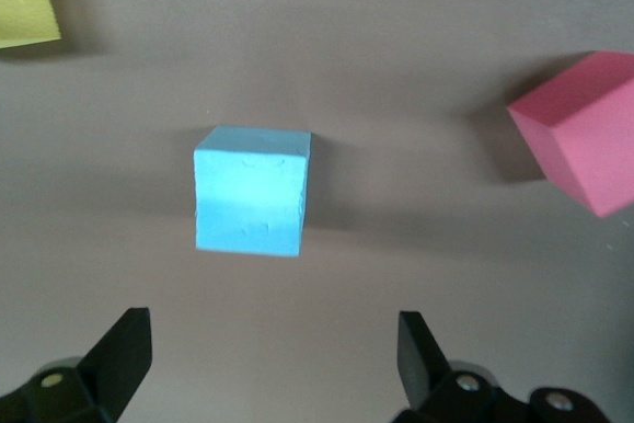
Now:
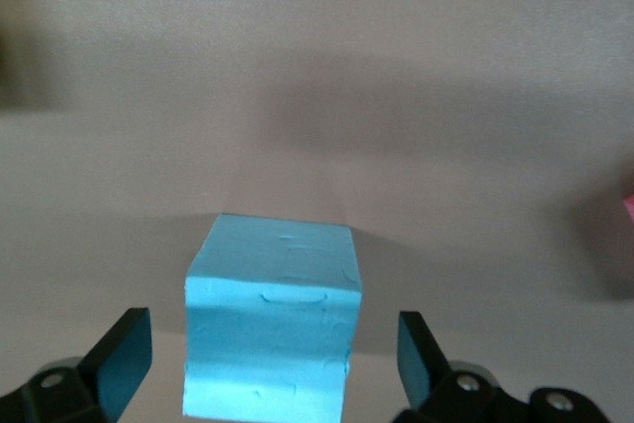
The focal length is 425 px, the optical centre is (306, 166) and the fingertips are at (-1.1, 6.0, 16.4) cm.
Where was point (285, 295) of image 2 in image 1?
[257, 160]
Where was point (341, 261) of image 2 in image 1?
[298, 145]
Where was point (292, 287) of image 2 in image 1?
[261, 155]
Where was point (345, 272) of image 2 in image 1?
[298, 150]
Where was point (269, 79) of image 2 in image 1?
[249, 26]
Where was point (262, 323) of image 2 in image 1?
[243, 182]
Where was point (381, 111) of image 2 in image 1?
[329, 46]
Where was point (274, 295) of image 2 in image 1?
[250, 161]
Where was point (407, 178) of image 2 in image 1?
[350, 94]
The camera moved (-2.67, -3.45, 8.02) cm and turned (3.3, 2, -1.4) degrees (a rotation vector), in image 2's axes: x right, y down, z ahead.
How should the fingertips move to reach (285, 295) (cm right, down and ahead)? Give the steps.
In image 1: (257, 160)
Lens distortion: small
Without the rotation = (257, 160) rotated by (-3.3, -2, 1.4) degrees = (242, 183)
Disparity in y = 183 - 295 = -112 px
Pixels from centre = 183 - 166 = 17 px
Depth = (focal length * move down - pixels from centre * move ahead) / disparity = (425 * (-3.45) - 17 * 8.02) / (-112) = (-1466.25 - 136.34) / (-112) = -1602.59 / (-112) = 14.3 cm
Right of the camera = (x - centre x) * depth / focal length = (285 - 306) * 14.3 / 425 = -0.7 cm
Down from the camera = (y - centre y) * depth / focal length = (295 - 166) * 14.3 / 425 = 4.3 cm
Offset = (right, down, depth) - fingertips = (-0.7, 4.3, 14.3) - (-1.1, 6.0, 16.4) = (0.4, -1.7, -2.1) cm
If I closed now, would that point be between the fingertips? maybe
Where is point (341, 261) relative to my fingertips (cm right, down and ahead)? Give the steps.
In image 1: (298, 145)
Lens distortion: small
Without the rotation = (298, 145) rotated by (-3.3, -2, 1.4) degrees = (283, 169)
Disparity in y = 169 - 261 = -92 px
Pixels from centre = 169 - 166 = 3 px
Depth = (focal length * move down - pixels from centre * move ahead) / disparity = (425 * (-3.45) - 3 * 8.02) / (-92) = (-1466.25 - 24.06) / (-92) = -1490.31 / (-92) = 16.2 cm
Right of the camera = (x - centre x) * depth / focal length = (341 - 306) * 16.2 / 425 = 1.3 cm
Down from the camera = (y - centre y) * depth / focal length = (261 - 166) * 16.2 / 425 = 3.6 cm
Offset = (right, down, depth) - fingertips = (1.3, 3.6, 16.2) - (-1.1, 6.0, 16.4) = (2.4, -2.4, -0.2) cm
If I closed now, would that point be between the fingertips? no
